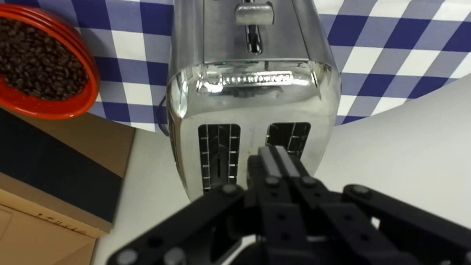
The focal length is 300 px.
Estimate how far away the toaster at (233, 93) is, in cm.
24.0
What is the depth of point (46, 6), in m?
0.36
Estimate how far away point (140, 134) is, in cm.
103.7
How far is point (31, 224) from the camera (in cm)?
72.8
